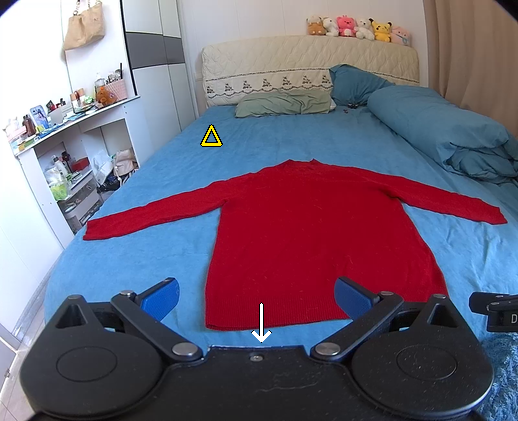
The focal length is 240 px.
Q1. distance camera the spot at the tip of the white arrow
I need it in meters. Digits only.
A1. 0.276

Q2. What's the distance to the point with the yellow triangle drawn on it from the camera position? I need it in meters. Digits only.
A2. 1.130

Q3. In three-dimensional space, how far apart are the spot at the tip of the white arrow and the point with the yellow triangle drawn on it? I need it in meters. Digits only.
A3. 1.068

